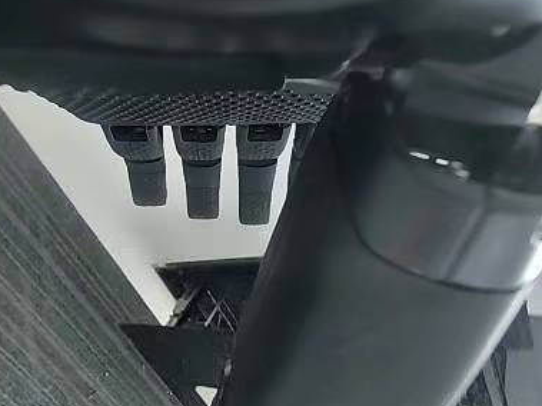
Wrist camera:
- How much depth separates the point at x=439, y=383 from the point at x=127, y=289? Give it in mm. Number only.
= 758
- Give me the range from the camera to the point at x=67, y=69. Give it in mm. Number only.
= 56
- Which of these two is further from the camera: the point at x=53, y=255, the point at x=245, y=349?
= point at x=53, y=255
